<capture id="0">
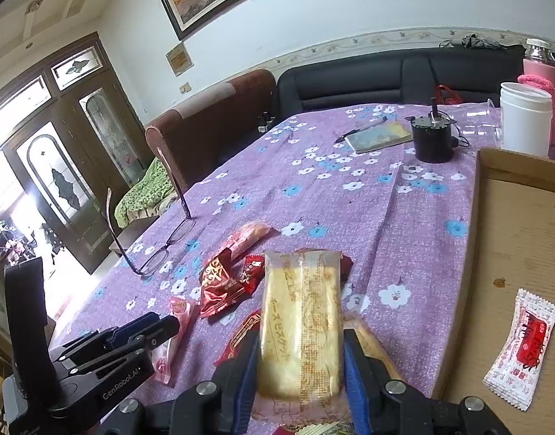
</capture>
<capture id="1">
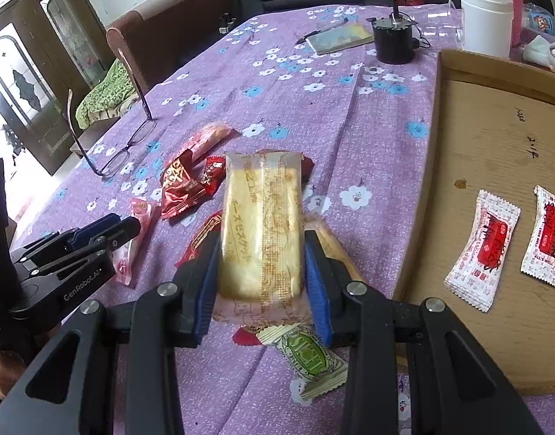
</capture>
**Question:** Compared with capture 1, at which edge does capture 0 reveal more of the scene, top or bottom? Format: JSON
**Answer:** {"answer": "top"}

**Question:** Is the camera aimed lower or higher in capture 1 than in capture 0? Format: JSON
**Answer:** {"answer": "lower"}

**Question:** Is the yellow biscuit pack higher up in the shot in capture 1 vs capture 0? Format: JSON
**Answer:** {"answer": "yes"}

